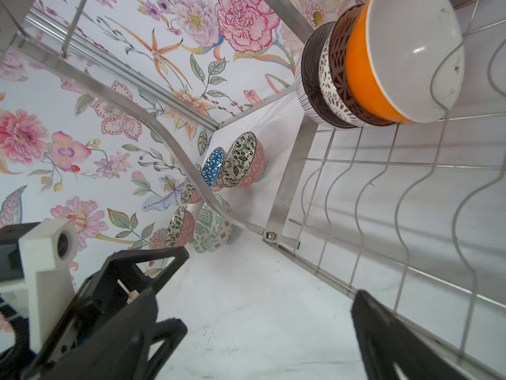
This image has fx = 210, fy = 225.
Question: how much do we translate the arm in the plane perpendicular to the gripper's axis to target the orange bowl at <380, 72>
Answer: 0.10m to the right / 0.08m up.

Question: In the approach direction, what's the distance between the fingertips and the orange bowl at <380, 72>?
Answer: 0.11m.

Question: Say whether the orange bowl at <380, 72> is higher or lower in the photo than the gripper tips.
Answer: Higher.

